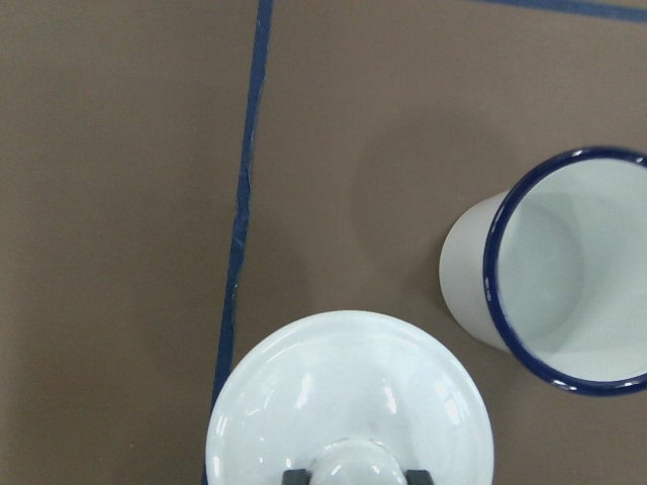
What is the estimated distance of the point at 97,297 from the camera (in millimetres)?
298

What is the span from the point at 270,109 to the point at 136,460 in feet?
0.79

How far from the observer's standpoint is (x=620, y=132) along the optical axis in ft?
1.02

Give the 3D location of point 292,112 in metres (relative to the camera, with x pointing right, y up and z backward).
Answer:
(-0.020, 0.086, -0.306)

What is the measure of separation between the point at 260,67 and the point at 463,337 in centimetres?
22.0

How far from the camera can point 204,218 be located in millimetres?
302

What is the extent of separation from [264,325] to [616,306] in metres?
0.21

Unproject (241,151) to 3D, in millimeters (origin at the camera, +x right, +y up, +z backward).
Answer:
(-53, 61, -304)

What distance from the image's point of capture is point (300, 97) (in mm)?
307

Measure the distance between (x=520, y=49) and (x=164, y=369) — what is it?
31.3cm

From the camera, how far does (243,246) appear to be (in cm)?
30.2

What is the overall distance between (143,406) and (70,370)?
2.02 inches

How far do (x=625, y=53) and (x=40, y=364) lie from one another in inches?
17.06

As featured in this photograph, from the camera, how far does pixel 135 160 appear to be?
30.2 centimetres

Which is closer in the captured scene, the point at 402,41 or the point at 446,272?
the point at 446,272

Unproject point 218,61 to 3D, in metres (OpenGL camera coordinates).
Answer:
(-0.068, 0.120, -0.306)

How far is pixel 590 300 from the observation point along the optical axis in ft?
0.96

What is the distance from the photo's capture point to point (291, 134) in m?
0.31

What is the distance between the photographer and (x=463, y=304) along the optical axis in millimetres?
271
